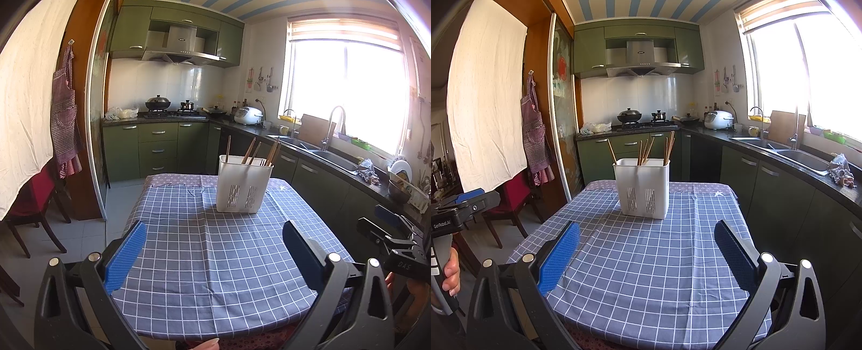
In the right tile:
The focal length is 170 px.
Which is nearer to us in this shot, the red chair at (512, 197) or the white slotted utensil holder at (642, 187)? white slotted utensil holder
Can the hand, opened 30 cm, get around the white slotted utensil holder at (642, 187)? Yep
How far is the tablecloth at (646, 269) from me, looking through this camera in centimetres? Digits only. 29.8
